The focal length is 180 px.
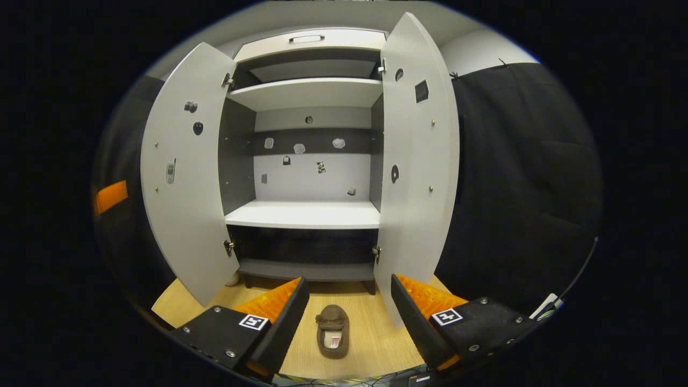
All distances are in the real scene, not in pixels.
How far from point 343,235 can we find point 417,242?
19.48 inches

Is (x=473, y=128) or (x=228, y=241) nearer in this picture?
(x=228, y=241)

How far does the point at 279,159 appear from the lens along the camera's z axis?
0.669 meters

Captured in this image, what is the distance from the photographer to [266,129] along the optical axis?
627mm

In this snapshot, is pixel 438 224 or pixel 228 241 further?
pixel 228 241

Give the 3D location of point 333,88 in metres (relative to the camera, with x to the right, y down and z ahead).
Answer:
(-0.034, -0.375, 0.425)

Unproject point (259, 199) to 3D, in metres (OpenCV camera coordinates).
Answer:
(-0.380, 0.008, 0.698)

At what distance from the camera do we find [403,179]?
0.300m

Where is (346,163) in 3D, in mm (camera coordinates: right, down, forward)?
(7, -160, 704)

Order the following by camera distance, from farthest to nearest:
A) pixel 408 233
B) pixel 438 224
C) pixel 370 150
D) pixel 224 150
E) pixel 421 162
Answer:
1. pixel 370 150
2. pixel 224 150
3. pixel 408 233
4. pixel 421 162
5. pixel 438 224

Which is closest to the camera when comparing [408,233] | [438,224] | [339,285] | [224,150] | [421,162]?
[438,224]

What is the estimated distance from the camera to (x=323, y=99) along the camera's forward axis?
50.9 cm

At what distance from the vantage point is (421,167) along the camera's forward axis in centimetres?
23.2

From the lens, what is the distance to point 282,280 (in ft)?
1.907

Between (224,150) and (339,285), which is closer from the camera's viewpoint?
(224,150)

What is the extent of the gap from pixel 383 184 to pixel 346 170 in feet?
1.037

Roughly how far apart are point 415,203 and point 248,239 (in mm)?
623

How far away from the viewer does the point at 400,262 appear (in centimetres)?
30.0

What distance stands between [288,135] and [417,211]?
24.29 inches

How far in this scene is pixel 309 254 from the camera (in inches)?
23.40

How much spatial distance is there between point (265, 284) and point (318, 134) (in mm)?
724

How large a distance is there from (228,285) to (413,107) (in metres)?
0.860

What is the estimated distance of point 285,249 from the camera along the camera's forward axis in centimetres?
61.7
